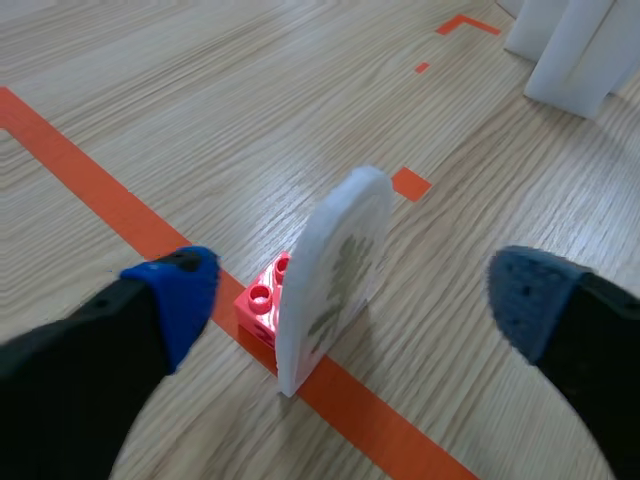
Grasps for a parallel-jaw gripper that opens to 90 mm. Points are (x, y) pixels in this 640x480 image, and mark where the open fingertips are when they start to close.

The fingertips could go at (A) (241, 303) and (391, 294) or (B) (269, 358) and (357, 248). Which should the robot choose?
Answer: A

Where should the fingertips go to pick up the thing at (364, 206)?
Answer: [[291, 238], [377, 294]]

